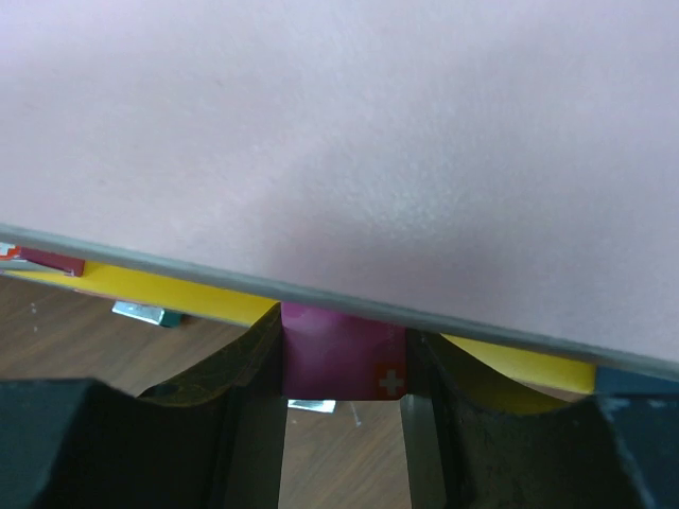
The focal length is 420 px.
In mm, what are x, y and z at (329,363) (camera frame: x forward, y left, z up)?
(117, 5, -29)

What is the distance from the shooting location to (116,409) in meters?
0.041

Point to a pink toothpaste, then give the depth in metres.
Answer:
[340,350], 0.117 metres

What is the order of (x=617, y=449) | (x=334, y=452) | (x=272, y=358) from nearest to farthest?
(x=617, y=449)
(x=272, y=358)
(x=334, y=452)

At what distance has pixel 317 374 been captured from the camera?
4.61 inches

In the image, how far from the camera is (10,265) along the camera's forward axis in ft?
0.472

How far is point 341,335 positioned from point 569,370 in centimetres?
9.7

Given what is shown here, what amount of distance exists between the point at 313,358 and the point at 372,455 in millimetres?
336

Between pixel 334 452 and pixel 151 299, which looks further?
pixel 334 452

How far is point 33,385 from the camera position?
0.034 metres

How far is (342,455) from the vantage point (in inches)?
16.07

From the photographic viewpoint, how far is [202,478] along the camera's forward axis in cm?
6.2

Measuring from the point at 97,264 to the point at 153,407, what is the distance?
14.4cm

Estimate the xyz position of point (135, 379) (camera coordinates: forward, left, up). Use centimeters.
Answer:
(41.7, 21.4, -11.9)

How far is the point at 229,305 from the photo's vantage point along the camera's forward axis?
0.531ft

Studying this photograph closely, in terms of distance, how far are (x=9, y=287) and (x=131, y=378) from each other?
0.537 ft

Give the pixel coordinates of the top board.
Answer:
(340, 127)

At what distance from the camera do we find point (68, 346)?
42.2 cm

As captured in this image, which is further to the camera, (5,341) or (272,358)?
(5,341)
